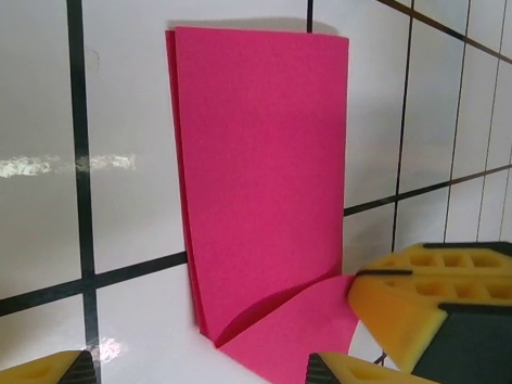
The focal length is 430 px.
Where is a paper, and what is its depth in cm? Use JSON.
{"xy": [259, 96], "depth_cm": 14.7}
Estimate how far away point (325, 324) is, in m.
0.20
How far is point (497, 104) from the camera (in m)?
0.38
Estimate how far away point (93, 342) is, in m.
0.12
